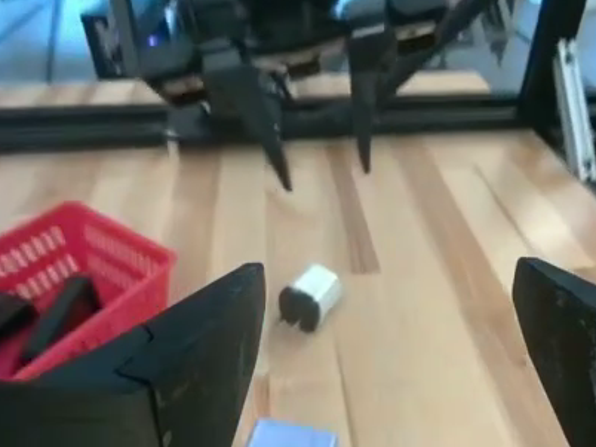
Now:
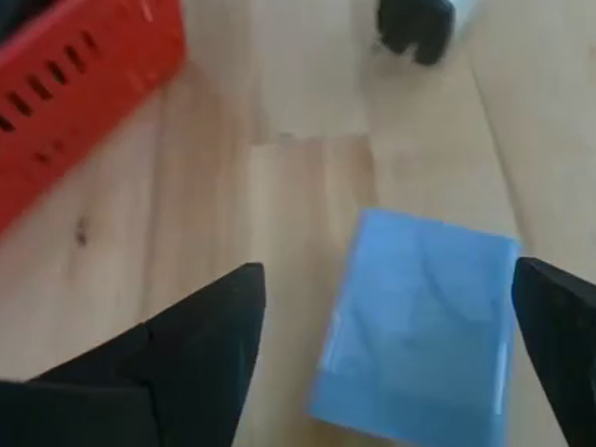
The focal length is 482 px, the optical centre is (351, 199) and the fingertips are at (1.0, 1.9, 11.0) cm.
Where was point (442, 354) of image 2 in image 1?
out of view
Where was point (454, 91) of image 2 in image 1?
[321, 348]
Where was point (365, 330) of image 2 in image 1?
out of view
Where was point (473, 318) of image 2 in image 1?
out of view
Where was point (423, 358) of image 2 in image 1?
out of view
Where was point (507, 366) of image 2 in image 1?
out of view
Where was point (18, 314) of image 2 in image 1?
out of view
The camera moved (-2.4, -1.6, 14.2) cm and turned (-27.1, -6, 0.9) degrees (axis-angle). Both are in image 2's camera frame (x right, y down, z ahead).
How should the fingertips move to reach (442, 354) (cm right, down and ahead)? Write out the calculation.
Same point in image 1: out of view, so can't triangulate
Depth by eye ≈ 11.3 cm
Right of the camera = (x - centre x) × depth / focal length = (442 - 351) × 11.3 / 482 = 2.1 cm
Down from the camera = (y - centre y) × depth / focal length = (354 - 199) × 11.3 / 482 = 3.6 cm
Offset = (right, down, depth) - fingertips = (2.1, 3.6, 11.3) - (1.0, 1.9, 11.0) = (1.1, 1.7, 0.3) cm
Between the fingers? maybe
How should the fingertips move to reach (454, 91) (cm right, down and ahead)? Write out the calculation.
Same point in image 1: (321, 348)
Lens distortion: small
Corrected for the turn = (321, 348) rotated by (27.1, 6, -0.9) degrees = (373, 115)
Disparity in x = 373 - 454 = -81 px
Pixels from centre = 373 - 351 = 22 px
Depth = (focal length × move right - pixels from centre × move ahead) / disparity = (482 × (-2.4) - 22 × 14.2) / (-81) = (-1156.8 - 312.4) / (-81) = -1469.2 / (-81) = 18.1 cm
Right of the camera = (x - centre x) × depth / focal length = (454 - 351) × 18.1 / 482 = 3.9 cm
Down from the camera = (y - centre y) × depth / focal length = (91 - 199) × 18.1 / 482 = -4.1 cm
Offset = (right, down, depth) - fingertips = (3.9, -4.1, 18.1) - (1.0, 1.9, 11.0) = (2.9, -6.0, 7.1) cm
Between the fingers? no
